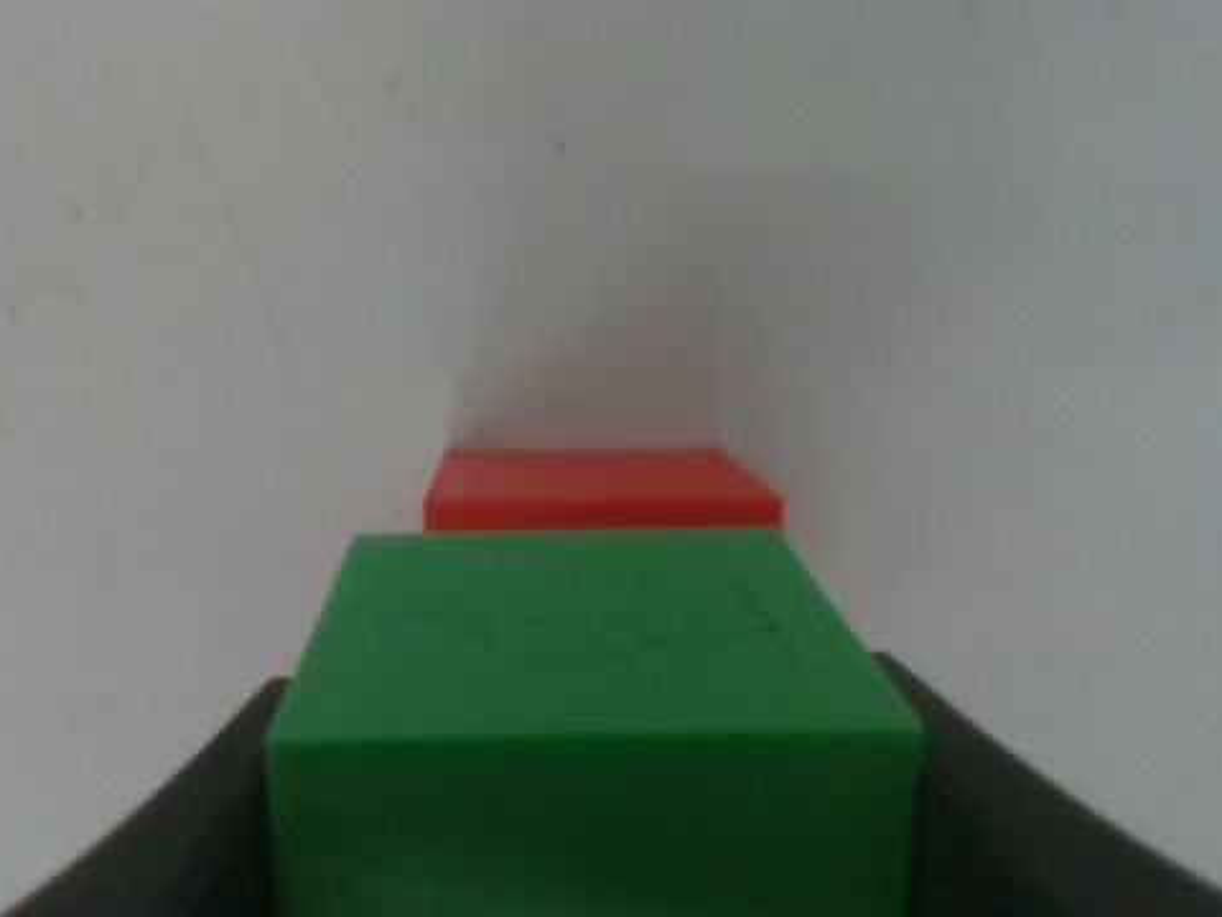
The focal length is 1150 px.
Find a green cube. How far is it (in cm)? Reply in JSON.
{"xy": [596, 739], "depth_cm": 9.4}
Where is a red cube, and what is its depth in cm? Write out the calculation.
Pixel: (602, 490)
Edge pixels: (428, 490), (772, 490)
Size in pixels = 772 - 428 = 344 px
Real size ~ 5.6 cm
Depth = focal length * real size / size in pixels = 1150 * 5.6 / 344 = 18.7 cm
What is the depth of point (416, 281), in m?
0.20
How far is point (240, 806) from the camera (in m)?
0.09
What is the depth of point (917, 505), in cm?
20.8
